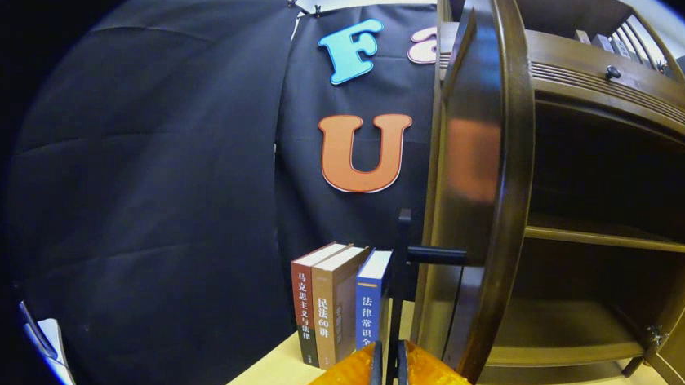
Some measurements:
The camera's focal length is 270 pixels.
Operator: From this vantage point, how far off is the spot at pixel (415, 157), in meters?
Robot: 0.771
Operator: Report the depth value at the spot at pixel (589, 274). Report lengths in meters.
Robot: 0.443
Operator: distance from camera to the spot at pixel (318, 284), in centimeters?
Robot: 38.9
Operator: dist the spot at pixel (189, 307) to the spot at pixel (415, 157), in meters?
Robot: 0.861
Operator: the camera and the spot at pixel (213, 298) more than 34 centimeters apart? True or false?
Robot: True.
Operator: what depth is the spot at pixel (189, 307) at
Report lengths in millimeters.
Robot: 612
